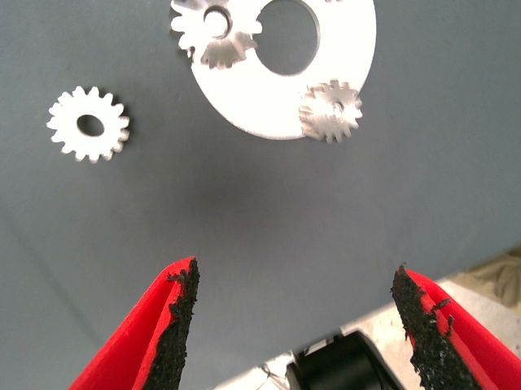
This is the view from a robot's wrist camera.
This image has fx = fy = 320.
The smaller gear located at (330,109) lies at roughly 22 cm from the camera.
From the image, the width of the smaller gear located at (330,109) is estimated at 4 cm.
